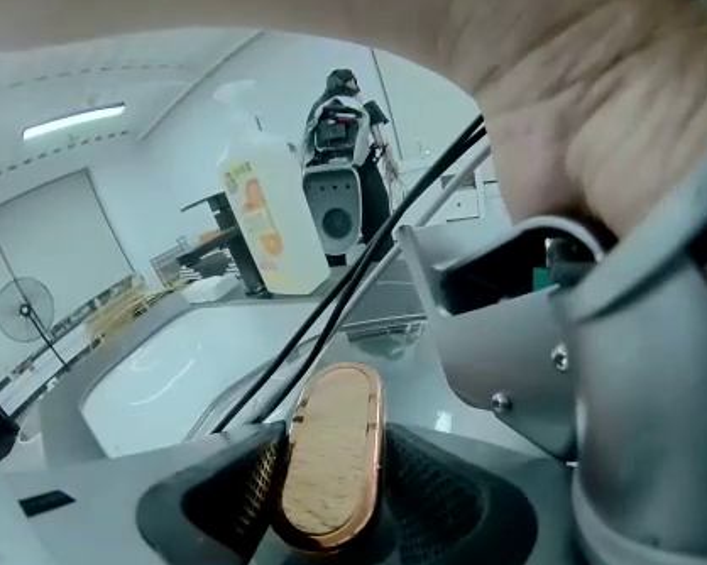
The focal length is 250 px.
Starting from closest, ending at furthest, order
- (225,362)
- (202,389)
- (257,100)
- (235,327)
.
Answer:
(202,389)
(225,362)
(235,327)
(257,100)

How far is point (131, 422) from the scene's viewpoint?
0.715ft

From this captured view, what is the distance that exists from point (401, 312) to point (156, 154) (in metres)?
5.26

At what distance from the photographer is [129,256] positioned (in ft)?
11.60

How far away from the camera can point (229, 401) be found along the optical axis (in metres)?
0.19

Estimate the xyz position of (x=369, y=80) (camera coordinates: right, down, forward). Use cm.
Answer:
(19.0, -210.0, 231.1)

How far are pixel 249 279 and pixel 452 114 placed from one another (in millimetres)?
2705

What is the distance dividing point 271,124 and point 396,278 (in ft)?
10.75

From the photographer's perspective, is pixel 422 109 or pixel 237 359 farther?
pixel 422 109

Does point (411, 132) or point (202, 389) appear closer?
point (202, 389)

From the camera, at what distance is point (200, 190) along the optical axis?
3574 millimetres

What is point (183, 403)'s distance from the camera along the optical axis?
23.6 cm

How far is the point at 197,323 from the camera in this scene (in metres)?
0.43

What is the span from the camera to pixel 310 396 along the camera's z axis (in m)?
0.10

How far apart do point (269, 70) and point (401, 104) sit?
1.59 metres

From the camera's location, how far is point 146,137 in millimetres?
3419

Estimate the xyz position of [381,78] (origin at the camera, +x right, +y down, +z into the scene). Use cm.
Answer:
(30.7, -209.1, 227.4)

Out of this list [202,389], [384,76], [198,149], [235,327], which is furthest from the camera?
[198,149]

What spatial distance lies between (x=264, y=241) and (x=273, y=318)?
0.11 metres

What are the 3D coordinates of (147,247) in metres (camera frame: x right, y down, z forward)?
(-3.663, -0.690, 3.801)

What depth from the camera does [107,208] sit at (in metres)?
3.19

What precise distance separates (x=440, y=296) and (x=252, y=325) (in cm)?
33.3
